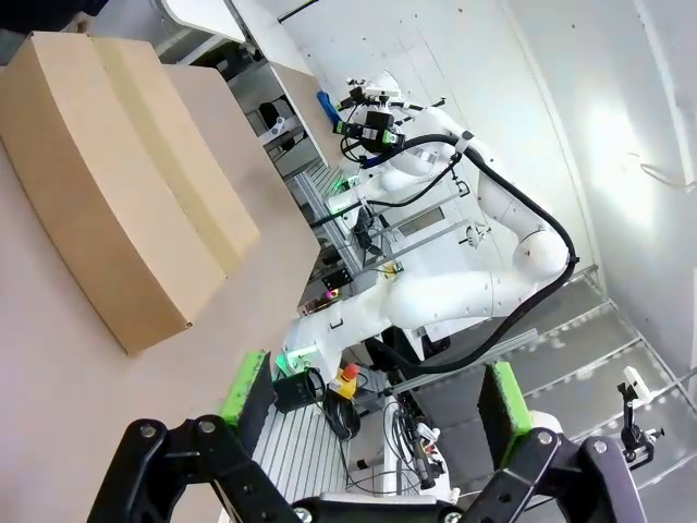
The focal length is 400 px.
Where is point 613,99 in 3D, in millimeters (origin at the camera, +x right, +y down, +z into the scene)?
(1719, -1089, 1997)

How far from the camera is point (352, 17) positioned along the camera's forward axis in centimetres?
278.3

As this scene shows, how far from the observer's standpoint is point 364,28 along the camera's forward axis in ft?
9.244

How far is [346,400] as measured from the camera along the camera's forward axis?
1.081m

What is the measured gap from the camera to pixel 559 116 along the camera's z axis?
2.912m

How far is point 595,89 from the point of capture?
7.092ft

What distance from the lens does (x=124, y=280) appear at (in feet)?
1.122

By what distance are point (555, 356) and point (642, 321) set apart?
0.856m

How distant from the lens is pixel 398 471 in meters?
1.006

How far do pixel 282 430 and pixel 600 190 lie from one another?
3.110 meters

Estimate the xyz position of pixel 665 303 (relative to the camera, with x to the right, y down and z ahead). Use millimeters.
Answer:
(2353, 269, 2256)

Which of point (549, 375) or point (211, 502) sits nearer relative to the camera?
point (211, 502)

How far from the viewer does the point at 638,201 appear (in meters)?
2.230

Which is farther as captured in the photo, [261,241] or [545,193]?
[545,193]

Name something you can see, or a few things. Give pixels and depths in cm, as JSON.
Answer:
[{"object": "box", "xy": [121, 196], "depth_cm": 33.3}]

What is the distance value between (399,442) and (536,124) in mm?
2987

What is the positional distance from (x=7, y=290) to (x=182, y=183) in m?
0.241

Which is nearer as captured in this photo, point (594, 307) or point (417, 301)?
point (417, 301)
